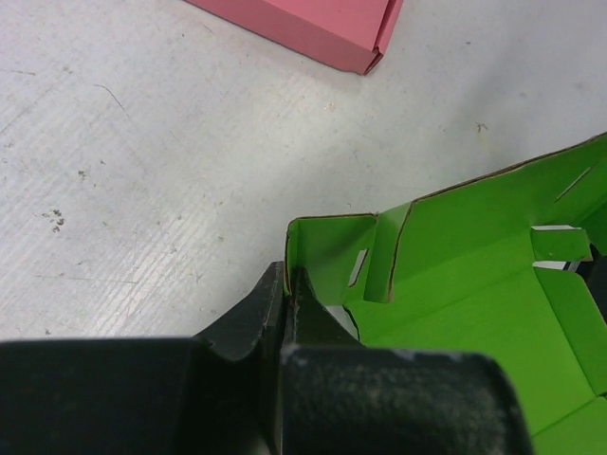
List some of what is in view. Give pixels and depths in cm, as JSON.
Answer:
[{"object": "worktop", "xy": [141, 141], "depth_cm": 20.3}]

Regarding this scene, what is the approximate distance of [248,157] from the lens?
8.46 inches

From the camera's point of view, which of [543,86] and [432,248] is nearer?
[432,248]

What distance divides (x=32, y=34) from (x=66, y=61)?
0.021 meters

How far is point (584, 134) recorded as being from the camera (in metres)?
0.275

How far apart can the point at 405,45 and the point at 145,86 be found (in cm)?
16.8

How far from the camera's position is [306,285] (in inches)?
4.64

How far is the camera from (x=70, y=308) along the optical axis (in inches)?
7.29

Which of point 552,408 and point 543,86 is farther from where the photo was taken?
point 543,86

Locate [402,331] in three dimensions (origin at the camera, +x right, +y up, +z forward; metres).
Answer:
(0.058, -0.057, 0.215)

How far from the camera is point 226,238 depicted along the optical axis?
0.207 m

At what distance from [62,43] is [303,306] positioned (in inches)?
8.05

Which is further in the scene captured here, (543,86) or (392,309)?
(543,86)

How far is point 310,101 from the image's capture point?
228mm

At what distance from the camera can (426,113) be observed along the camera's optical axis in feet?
0.805

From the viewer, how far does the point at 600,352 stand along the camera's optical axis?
214 millimetres

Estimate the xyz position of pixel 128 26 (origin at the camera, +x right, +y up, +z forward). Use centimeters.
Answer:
(-9.8, 11.6, 20.8)

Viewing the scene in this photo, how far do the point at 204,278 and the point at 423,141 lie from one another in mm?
162
